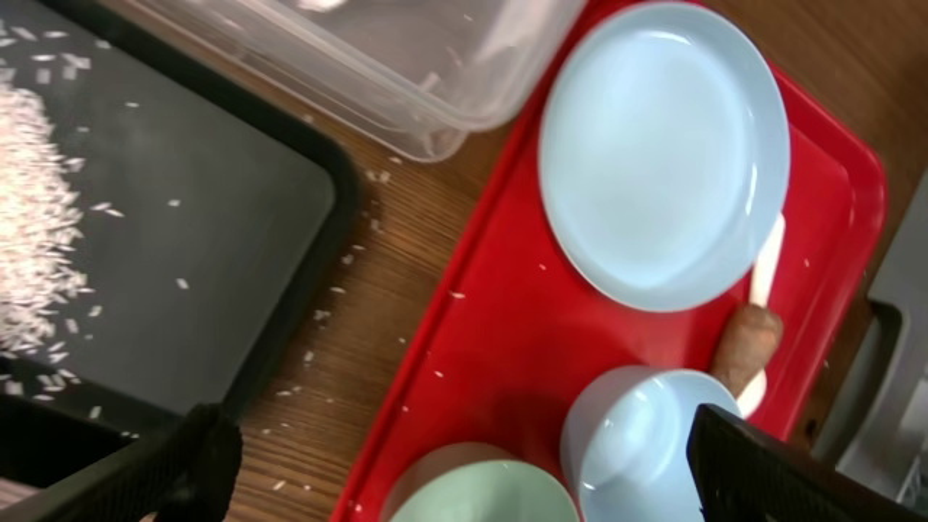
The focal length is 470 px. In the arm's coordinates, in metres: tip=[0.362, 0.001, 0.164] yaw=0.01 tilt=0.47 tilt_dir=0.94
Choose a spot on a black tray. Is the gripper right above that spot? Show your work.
Black tray: pixel (52, 441)
Where the gripper would land: (370, 296)
Gap right in the picture ~ -0.150 m
Gap up in the picture ~ -0.065 m
Picture right, in the arm's axes = (cos(yaw), sin(yaw)) = (cos(0.01), sin(0.01)) = (1.000, 0.010)
Picture up, in the arm's axes = (-sin(yaw), cos(yaw)) = (-0.010, 1.000)
Move = gap right * picture right + gap up * picture up = -0.150 * (1.000, 0.010) + (-0.065) * (-0.010, 1.000) = (-0.149, -0.067) m
New position = tip + move = (0.362, 0.001) + (-0.149, -0.067) = (0.213, -0.066) m
Length of the move = sqrt((-0.149)**2 + (-0.067)**2) = 0.163 m
Lined up (within 0.02 m)? 0.163 >= 0.02, so no
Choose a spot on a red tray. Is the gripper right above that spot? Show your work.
Red tray: pixel (516, 342)
Where the gripper would land: (370, 296)
Gap right in the picture ~ 0.088 m
Gap up in the picture ~ -0.031 m
Picture right, in the arm's axes = (cos(yaw), sin(yaw)) = (cos(0.01), sin(0.01)) = (1.000, 0.010)
Picture up, in the arm's axes = (-sin(yaw), cos(yaw)) = (-0.010, 1.000)
Move = gap right * picture right + gap up * picture up = 0.088 * (1.000, 0.010) + (-0.031) * (-0.010, 1.000) = (0.088, -0.030) m
New position = tip + move = (0.362, 0.001) + (0.088, -0.030) = (0.450, -0.029) m
Length of the move = sqrt(0.088**2 + (-0.030)**2) = 0.093 m
Lined up (within 0.02 m)? 0.093 >= 0.02, so no
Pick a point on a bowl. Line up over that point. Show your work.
Bowl: pixel (664, 145)
Where the gripper would land: (370, 296)
Gap right in the picture ~ 0.185 m
Gap up in the picture ~ 0.093 m
Picture right, in the arm's axes = (cos(yaw), sin(yaw)) = (cos(0.01), sin(0.01)) = (1.000, 0.010)
Picture up, in the arm's axes = (-sin(yaw), cos(yaw)) = (-0.010, 1.000)
Move = gap right * picture right + gap up * picture up = 0.185 * (1.000, 0.010) + 0.093 * (-0.010, 1.000) = (0.184, 0.095) m
New position = tip + move = (0.362, 0.001) + (0.184, 0.095) = (0.546, 0.096) m
Length of the move = sqrt(0.184**2 + 0.095**2) = 0.207 m
Lined up before the move (within 0.02 m)? 0.207 >= 0.02, so no
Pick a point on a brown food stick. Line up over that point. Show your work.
Brown food stick: pixel (751, 334)
Where the gripper would land: (370, 296)
Gap right in the picture ~ 0.244 m
Gap up in the picture ~ -0.028 m
Picture right, in the arm's axes = (cos(yaw), sin(yaw)) = (cos(0.01), sin(0.01)) = (1.000, 0.010)
Picture up, in the arm's axes = (-sin(yaw), cos(yaw)) = (-0.010, 1.000)
Move = gap right * picture right + gap up * picture up = 0.244 * (1.000, 0.010) + (-0.028) * (-0.010, 1.000) = (0.244, -0.026) m
New position = tip + move = (0.362, 0.001) + (0.244, -0.026) = (0.606, -0.025) m
Length of the move = sqrt(0.244**2 + (-0.026)**2) = 0.245 m
Lined up before the move (within 0.02 m)? 0.245 >= 0.02, so no
